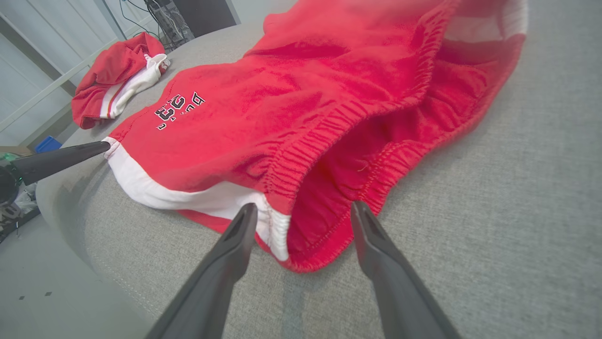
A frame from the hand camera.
is point 387,15 further away than 30 centimetres from cam
Write 1 for yes and 0 for no. -> 0
Give me the difference in range between point 386,12 and point 413,181, the first being farther. Use cm. -> 6.0 centimetres.
Along the viewing direction, how far away is point 50,106? Use cm. -> 158.9 centimetres.
Looking at this photo, is point 433,119 or point 40,138 farther from where the picture was taken? -> Point 40,138.
So how far away from us is point 43,79 in this picture? Use cm. -> 153.3 centimetres.
Estimate the distance that separates point 413,181 and point 386,12. Use cm. -> 15.0 centimetres.
Measure how far point 50,106 and point 40,138 are from each other. Use cm. -> 29.9 centimetres.
